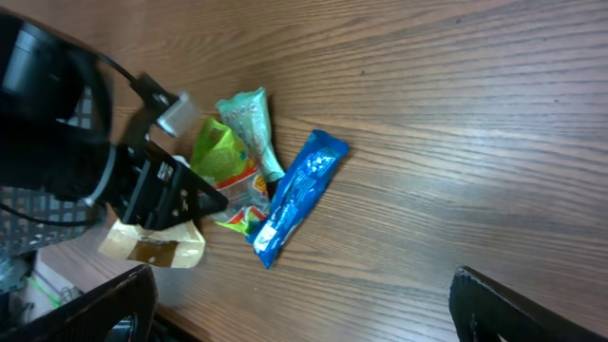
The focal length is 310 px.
front-most of pixel (x=25, y=205), pixel (x=412, y=104): pixel (x=412, y=104)
nearer the camera, pixel (x=332, y=131) or pixel (x=218, y=296): pixel (x=332, y=131)
camera depth of pixel (x=497, y=77): 28.6 centimetres
pixel (x=15, y=246) z distance from camera: 51.7 centimetres
est. distance pixel (x=25, y=205) to pixel (x=412, y=104): 63.0 centimetres
pixel (x=332, y=131) to pixel (x=497, y=77) dist: 17.4 centimetres
